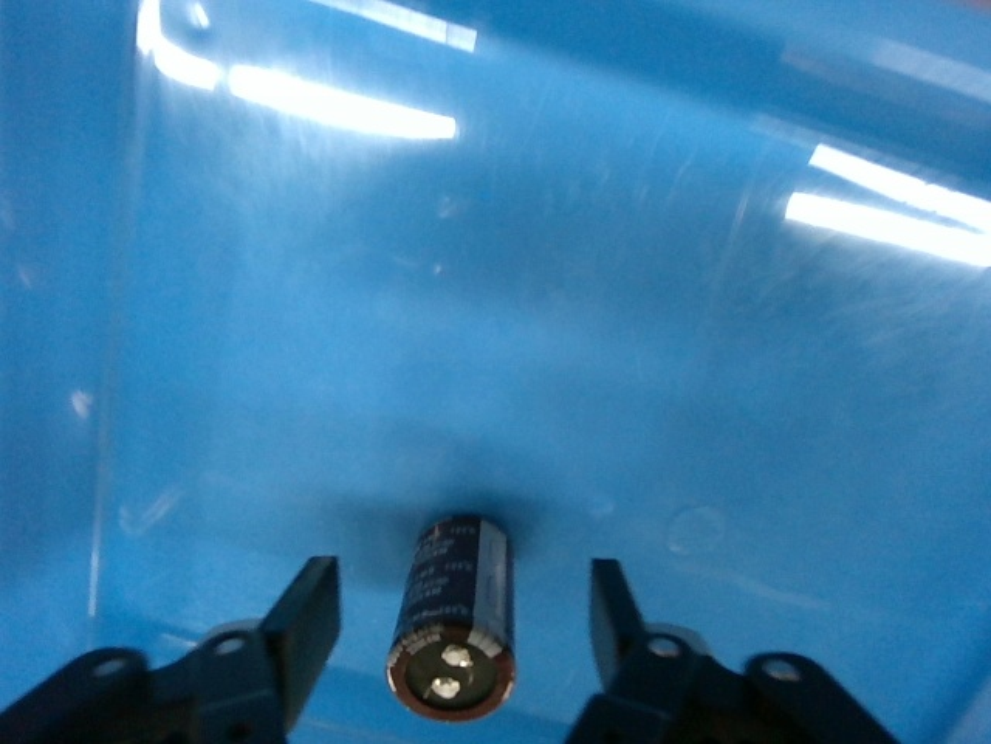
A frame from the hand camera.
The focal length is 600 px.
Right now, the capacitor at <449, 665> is 2.9 centimetres from the gripper tips.
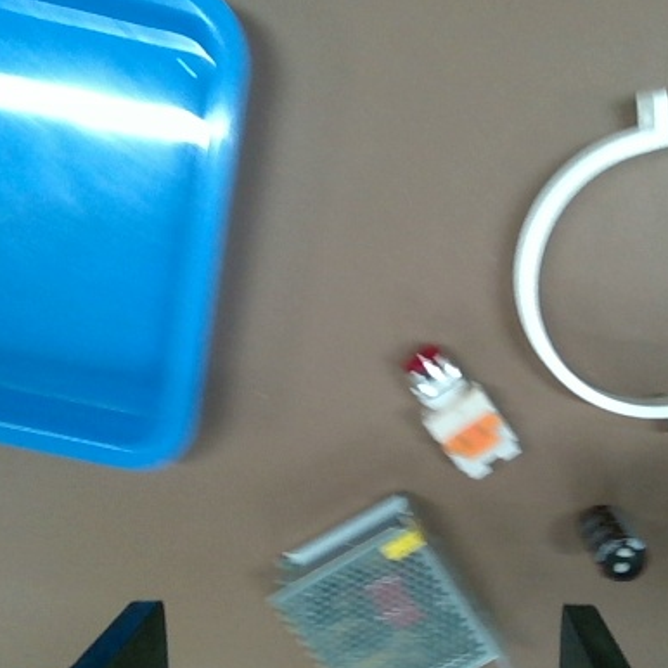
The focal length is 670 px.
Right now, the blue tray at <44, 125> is 34.8 centimetres from the gripper tips.
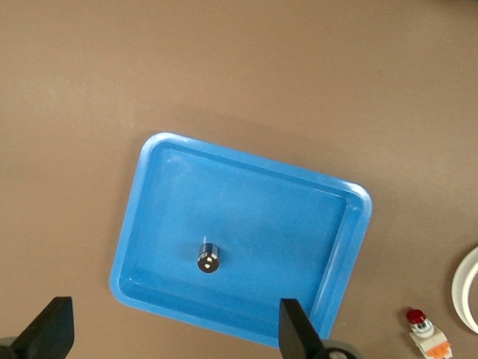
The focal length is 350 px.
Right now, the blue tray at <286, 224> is 38.4 centimetres from the gripper tips.
